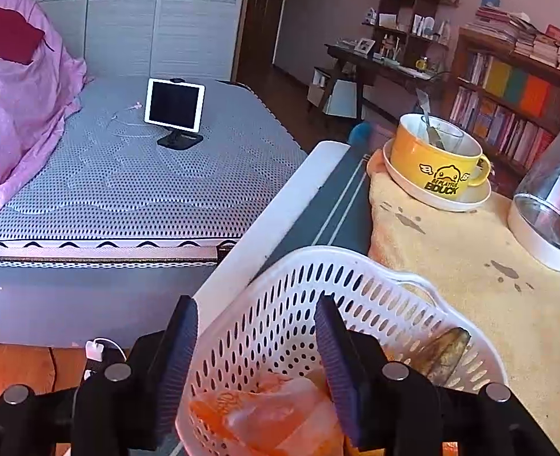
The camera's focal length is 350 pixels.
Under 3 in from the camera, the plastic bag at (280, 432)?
nope
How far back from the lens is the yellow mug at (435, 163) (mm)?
429 mm
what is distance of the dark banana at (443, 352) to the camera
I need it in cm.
19.2 cm
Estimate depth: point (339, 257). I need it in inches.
8.8 in
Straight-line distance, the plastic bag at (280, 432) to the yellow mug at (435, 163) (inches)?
15.6 in
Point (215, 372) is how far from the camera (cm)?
16.0 cm
